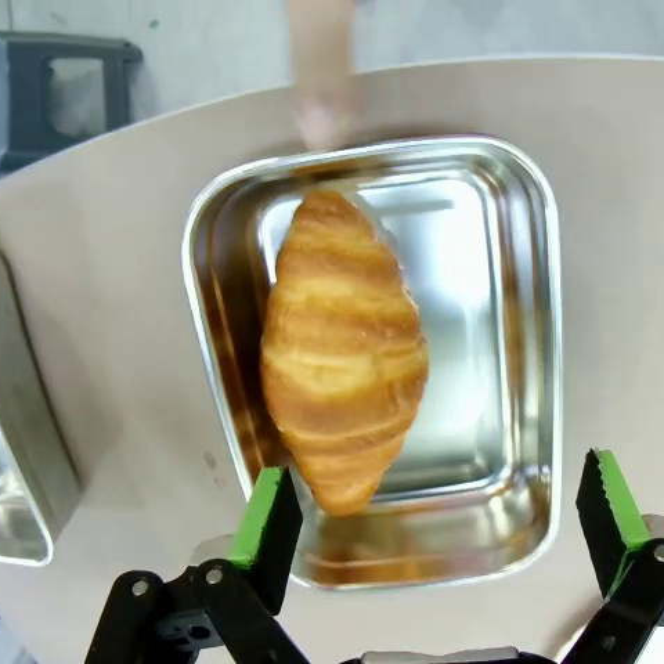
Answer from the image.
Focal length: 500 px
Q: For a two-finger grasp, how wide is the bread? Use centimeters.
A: 6.7 cm.
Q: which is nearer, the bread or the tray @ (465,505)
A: The bread.
